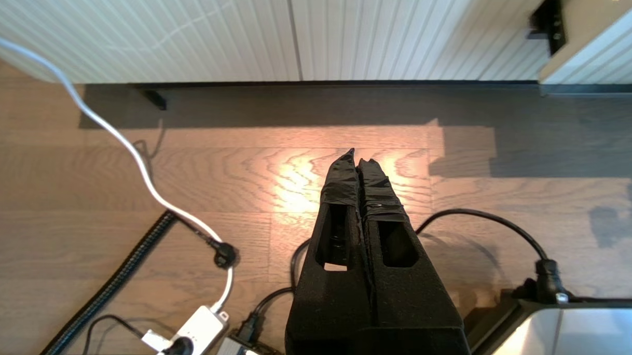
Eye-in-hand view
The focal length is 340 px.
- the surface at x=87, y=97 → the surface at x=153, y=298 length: 439mm
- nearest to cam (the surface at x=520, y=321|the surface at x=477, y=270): the surface at x=520, y=321
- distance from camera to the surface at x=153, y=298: 626mm
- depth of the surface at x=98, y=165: 687mm
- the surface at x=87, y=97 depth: 718mm
